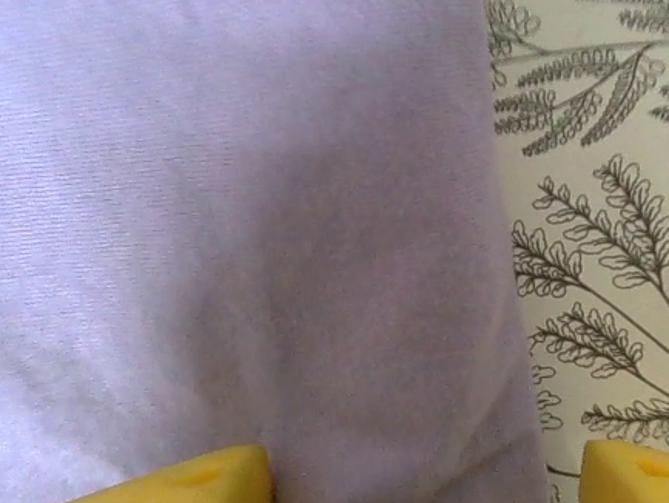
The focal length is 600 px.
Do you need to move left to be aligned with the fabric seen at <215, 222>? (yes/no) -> Yes
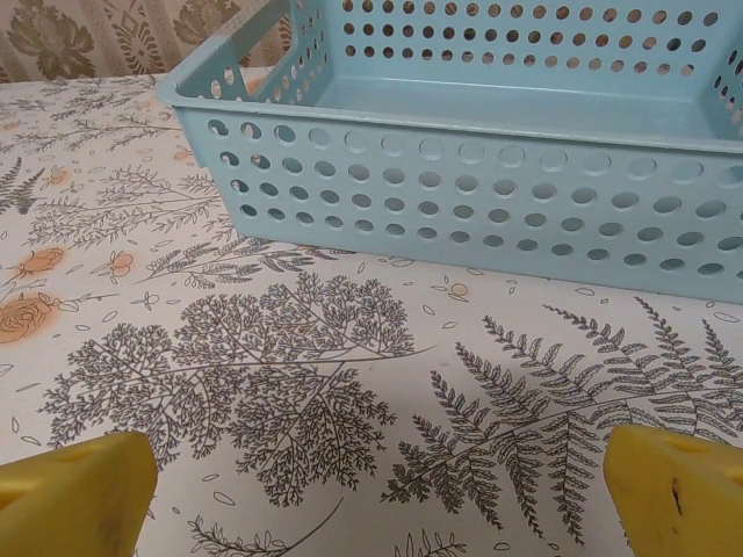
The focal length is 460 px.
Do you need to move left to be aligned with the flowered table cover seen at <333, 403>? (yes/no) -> Yes
